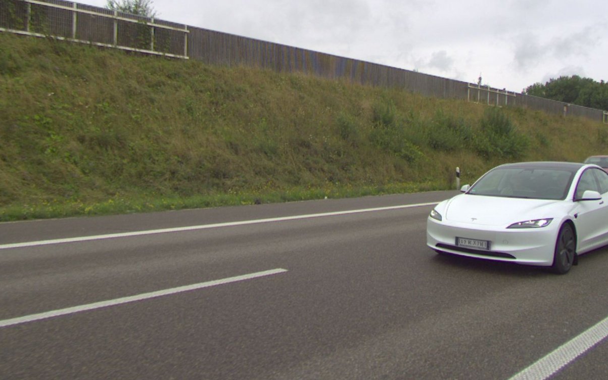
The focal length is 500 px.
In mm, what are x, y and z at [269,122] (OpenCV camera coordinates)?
(-1739, -3231, 24809)

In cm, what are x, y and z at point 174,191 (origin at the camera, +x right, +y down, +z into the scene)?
(-449, 4, 1708)

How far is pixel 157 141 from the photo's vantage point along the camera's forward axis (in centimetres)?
1918

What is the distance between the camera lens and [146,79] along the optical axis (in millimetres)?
22444

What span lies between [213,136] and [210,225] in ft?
36.5

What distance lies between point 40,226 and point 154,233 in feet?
8.47

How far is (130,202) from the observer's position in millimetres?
13654

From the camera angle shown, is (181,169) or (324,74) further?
(324,74)

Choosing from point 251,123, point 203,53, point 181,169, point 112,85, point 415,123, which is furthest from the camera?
point 415,123

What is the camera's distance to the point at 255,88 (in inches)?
1079

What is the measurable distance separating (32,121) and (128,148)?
10.9 feet

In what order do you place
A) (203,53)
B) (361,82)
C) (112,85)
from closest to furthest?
(112,85)
(203,53)
(361,82)

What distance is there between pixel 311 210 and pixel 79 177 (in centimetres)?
781

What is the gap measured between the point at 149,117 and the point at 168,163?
10.4 ft

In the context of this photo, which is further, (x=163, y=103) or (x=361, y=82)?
(x=361, y=82)

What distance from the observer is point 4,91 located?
671 inches

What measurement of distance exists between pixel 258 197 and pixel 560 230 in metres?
10.3

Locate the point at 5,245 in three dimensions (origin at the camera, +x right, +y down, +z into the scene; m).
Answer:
(-4.68, 0.85, 7.64)

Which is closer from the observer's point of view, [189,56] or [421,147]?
[189,56]

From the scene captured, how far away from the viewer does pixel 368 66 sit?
3864 cm

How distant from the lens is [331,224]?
425 inches

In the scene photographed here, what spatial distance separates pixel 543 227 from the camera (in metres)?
6.68

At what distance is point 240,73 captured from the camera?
27812 millimetres
